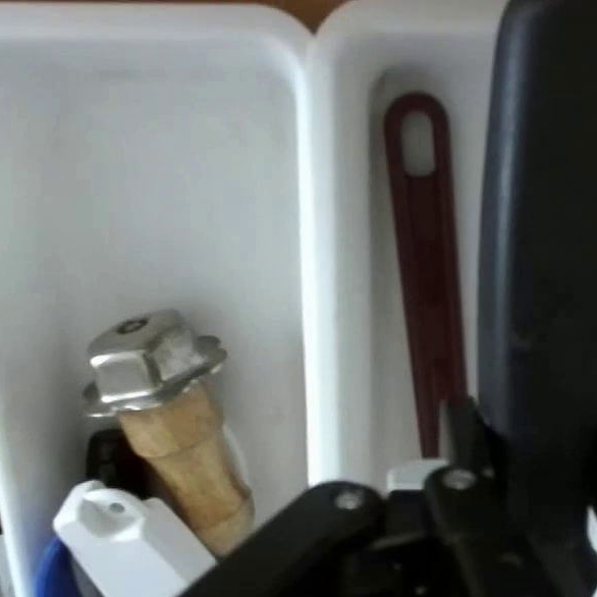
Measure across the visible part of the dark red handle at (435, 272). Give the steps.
Actual size: about 1.8 cm
Endpoints: (401, 275), (458, 271)
Apparent size = sqrt((458 - 401)^2 + (275 - 271)^2) = 57 px
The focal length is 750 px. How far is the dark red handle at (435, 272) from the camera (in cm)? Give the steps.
Depth = focal length * actual size / apparent size = 750 * 1.8 / 57 = 23.7 cm
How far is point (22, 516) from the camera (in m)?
0.226
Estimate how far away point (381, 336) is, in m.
0.241
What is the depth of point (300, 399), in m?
0.250
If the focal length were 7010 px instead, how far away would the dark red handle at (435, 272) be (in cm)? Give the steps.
Depth = focal length * actual size / apparent size = 7010 * 1.8 / 57 = 221.4 cm
